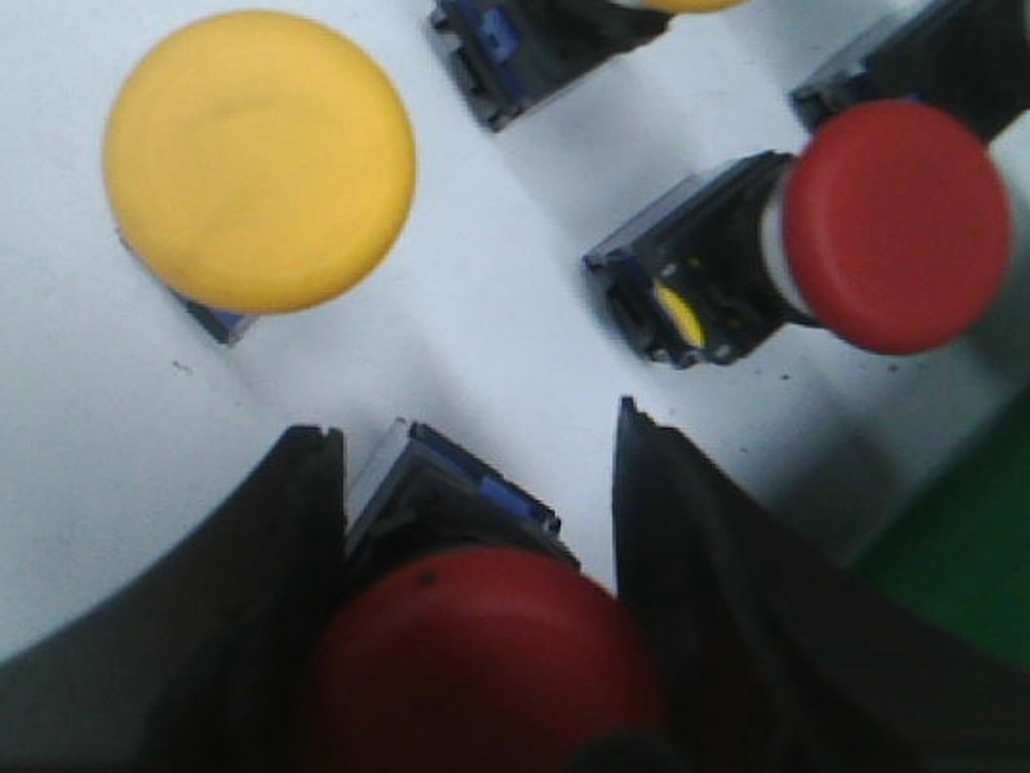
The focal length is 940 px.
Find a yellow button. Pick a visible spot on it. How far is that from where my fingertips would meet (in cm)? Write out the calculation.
Where the fingertips would meet: pixel (471, 546), depth ≈ 11.6 cm
Yellow button: pixel (258, 146), depth ≈ 11.6 cm
Forward = object depth - fingertip depth = 11.6 - 11.6 = 0.0 cm
Right of the fingertips ≈ -2.6 cm
Down from the fingertips ≈ -4.9 cm
Total distance = √(forward² + right² + down²) = √(0.0² + (-2.6)² + (-4.9)²) = 5.5 cm
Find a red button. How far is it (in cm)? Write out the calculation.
Position in the image: (895, 210)
Edges: (897, 102), (897, 352)
Size in the image = 352 - 102 = 250 px
Physical size ≈ 3.8 cm
Distance = focal length · physical size / size in the image = 940 · 3.8 / 250 = 14.3 cm
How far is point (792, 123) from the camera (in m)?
0.23
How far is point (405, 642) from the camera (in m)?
0.09
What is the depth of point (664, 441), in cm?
10.7
